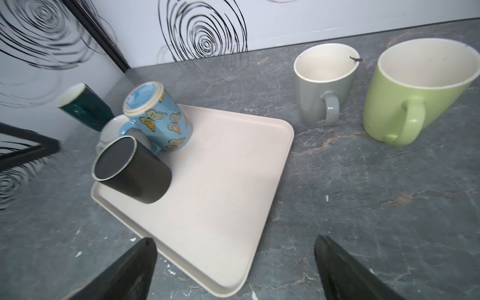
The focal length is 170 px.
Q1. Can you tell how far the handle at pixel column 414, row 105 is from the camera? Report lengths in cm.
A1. About 16.9 centimeters

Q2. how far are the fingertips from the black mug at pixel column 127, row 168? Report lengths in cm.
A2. About 22.2 centimeters

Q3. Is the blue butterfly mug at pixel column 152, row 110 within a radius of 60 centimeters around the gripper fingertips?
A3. Yep

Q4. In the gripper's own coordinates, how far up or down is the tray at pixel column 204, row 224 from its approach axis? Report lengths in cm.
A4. Down by 13.0 centimeters

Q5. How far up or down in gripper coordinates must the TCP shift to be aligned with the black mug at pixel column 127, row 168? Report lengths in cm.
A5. Down by 4.8 centimeters

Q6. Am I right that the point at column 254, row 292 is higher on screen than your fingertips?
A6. Nope

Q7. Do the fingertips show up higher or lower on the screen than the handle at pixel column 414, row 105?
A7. Lower

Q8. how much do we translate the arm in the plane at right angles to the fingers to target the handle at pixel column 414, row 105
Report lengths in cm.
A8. Right by 18.5 centimeters; up by 4.8 centimeters

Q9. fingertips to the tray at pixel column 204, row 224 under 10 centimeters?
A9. Nope

